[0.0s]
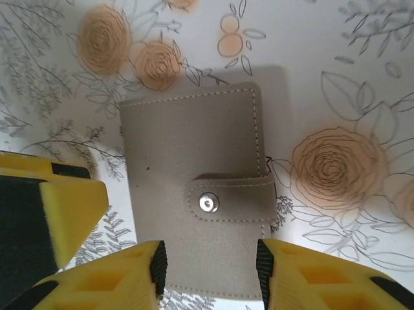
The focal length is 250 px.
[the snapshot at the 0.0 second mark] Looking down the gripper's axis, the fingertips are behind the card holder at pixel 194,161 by 4.2 cm.
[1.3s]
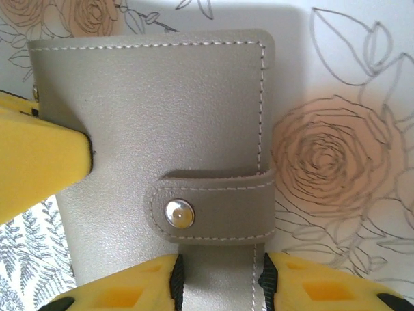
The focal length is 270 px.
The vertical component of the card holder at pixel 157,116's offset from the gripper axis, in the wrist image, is 5.1 cm up.
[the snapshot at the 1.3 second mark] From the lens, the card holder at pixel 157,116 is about 8.0 cm away.
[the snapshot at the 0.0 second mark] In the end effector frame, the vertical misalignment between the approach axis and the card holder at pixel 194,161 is 1.6 cm up.
